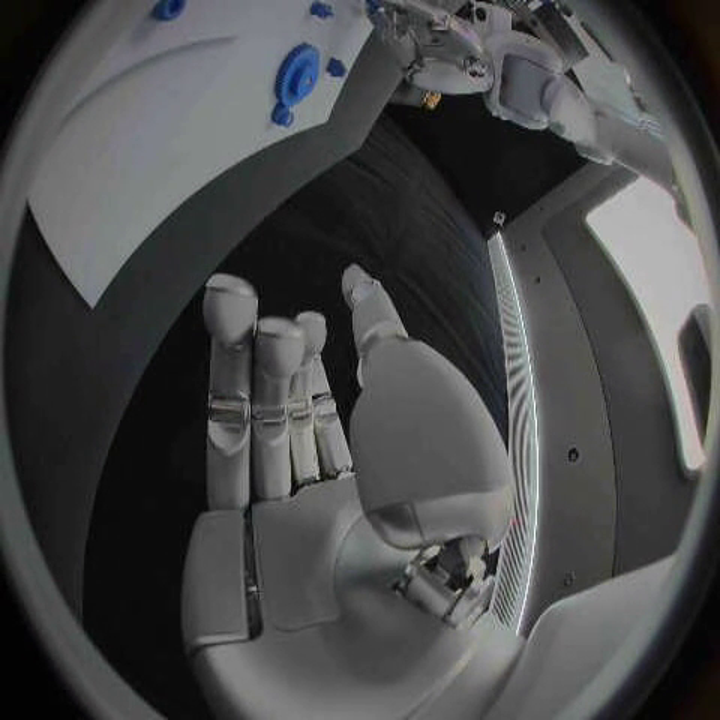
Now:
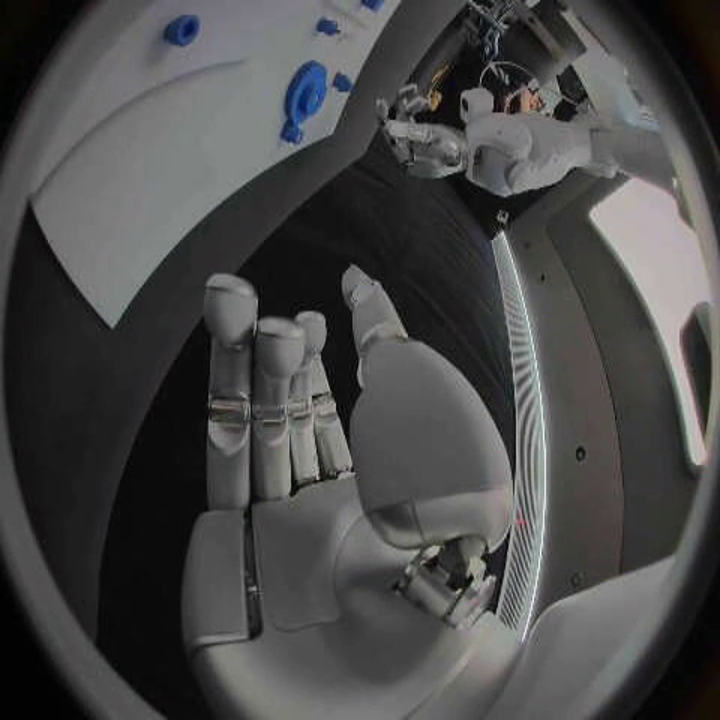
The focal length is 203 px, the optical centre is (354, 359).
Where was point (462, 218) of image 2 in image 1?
[459, 218]
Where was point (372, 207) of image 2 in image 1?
[368, 203]
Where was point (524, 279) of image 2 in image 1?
[519, 281]
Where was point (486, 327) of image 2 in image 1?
[481, 327]
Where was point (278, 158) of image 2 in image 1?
[268, 141]
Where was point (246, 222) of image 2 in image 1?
[235, 207]
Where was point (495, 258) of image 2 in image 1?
[491, 259]
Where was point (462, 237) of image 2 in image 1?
[459, 237]
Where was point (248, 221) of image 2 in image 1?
[237, 205]
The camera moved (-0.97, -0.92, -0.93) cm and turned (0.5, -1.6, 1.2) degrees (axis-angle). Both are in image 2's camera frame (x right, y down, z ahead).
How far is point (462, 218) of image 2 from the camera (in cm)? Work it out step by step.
Same point in image 1: (459, 218)
Lens distortion: too large to triangulate
Depth: about 197.8 cm
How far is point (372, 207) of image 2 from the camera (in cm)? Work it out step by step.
Same point in image 1: (368, 203)
Lens distortion: too large to triangulate
Depth: about 111.3 cm
